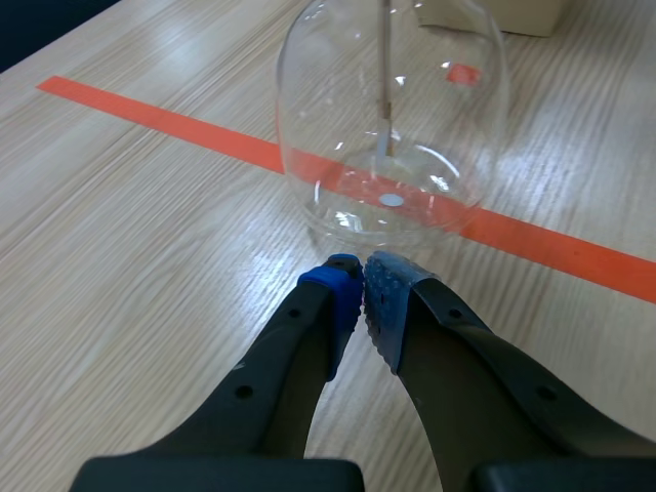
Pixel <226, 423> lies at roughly 6.2cm from the camera.
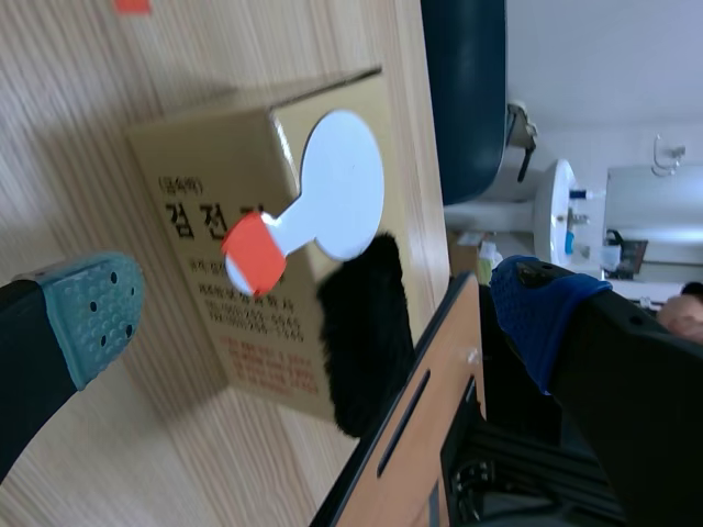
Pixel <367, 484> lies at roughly 49.4cm from the camera.
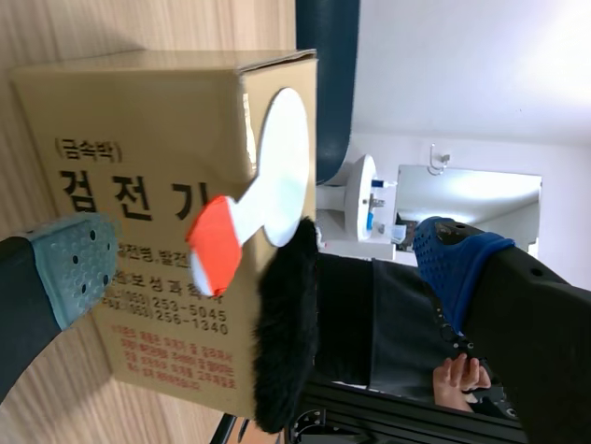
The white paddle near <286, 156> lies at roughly 16.3cm from the camera.
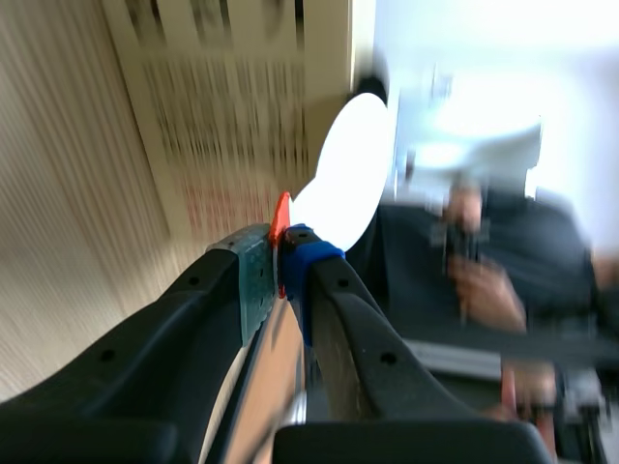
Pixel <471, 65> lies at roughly 244.4cm from the camera.
